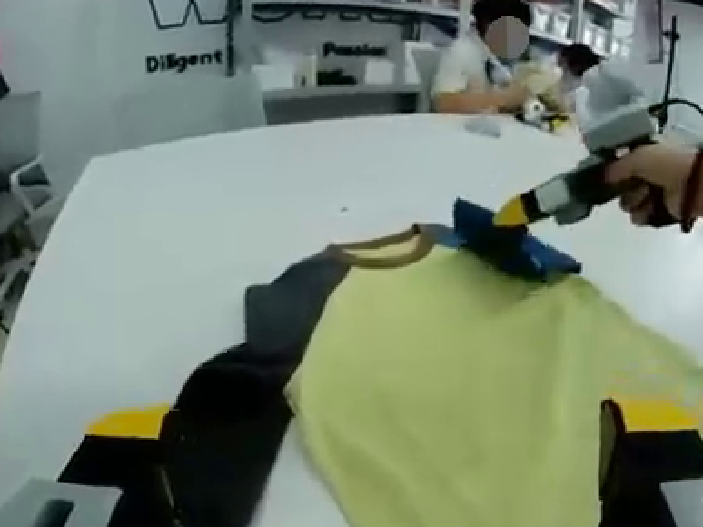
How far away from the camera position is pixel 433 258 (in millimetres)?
446

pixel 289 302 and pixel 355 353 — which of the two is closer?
pixel 355 353

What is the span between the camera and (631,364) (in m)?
0.288

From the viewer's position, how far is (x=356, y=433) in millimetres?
253

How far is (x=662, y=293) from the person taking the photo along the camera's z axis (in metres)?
0.378

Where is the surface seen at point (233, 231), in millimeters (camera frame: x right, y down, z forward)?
(-161, -41, 506)

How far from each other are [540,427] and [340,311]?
0.207 m

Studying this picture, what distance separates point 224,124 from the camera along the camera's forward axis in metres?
1.082

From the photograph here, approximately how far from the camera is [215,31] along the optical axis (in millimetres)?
2120

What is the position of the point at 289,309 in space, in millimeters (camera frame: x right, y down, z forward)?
(-59, 44, 360)

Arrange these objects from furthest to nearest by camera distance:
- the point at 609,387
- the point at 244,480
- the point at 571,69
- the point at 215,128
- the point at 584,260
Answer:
1. the point at 571,69
2. the point at 215,128
3. the point at 584,260
4. the point at 609,387
5. the point at 244,480

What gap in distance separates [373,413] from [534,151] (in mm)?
869

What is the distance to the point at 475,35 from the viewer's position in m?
1.342

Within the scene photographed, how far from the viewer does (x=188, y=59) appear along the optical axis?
2.133 meters

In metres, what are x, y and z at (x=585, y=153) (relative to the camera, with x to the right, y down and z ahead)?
(0.675, -0.310, 0.931)

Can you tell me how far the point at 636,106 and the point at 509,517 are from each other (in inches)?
12.25

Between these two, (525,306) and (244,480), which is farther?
(525,306)

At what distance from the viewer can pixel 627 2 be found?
298.6 cm

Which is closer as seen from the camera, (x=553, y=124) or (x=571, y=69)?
(x=553, y=124)

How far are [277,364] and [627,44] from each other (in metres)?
5.444

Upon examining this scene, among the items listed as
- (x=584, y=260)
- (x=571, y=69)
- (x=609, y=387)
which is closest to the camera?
(x=609, y=387)

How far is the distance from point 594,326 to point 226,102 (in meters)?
1.116

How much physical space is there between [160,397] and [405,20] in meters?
3.249
